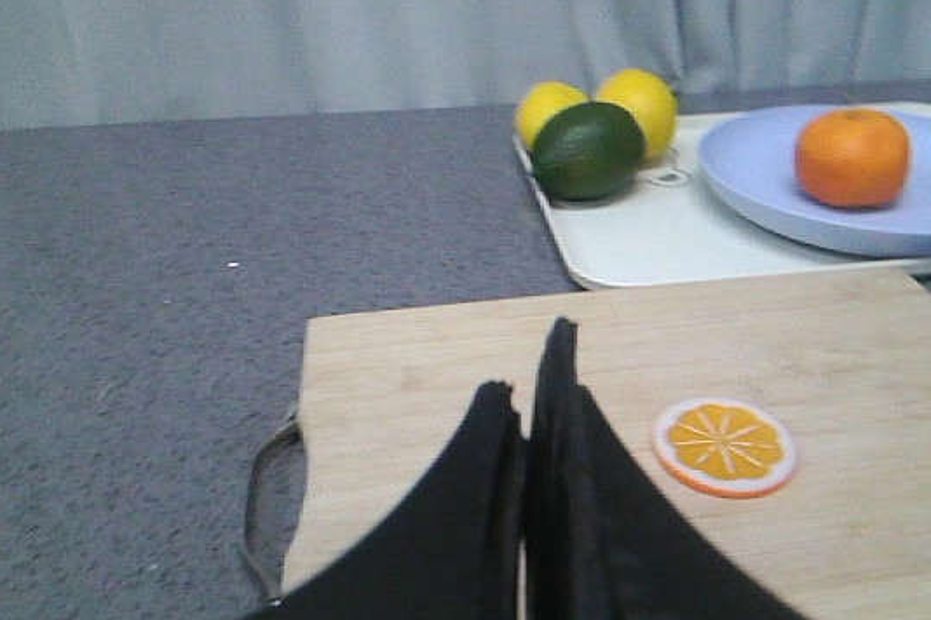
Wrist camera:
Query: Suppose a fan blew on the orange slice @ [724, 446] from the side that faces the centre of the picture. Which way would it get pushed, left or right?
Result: Right.
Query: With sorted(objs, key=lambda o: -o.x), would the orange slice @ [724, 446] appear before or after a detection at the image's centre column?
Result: Before.
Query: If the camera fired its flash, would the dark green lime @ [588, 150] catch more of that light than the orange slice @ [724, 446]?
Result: No.
